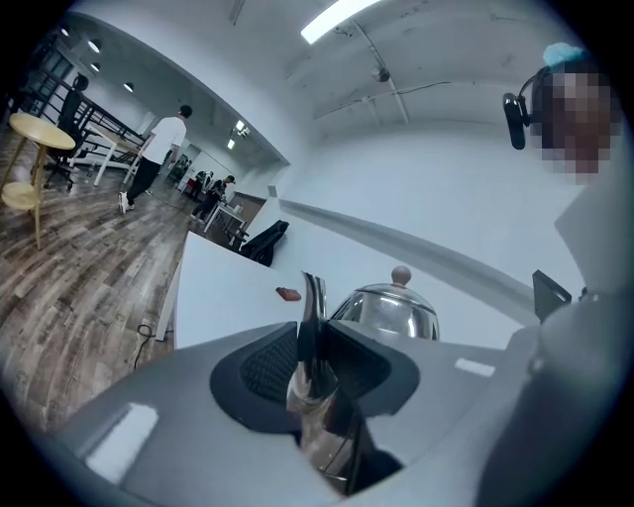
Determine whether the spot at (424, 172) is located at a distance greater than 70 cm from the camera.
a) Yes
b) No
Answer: a
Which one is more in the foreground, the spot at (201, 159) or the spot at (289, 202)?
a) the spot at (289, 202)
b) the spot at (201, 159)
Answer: a
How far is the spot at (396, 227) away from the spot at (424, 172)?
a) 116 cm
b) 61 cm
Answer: b
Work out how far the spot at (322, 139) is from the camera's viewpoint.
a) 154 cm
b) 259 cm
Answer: b
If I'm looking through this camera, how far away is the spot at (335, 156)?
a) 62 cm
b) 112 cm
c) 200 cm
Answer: c
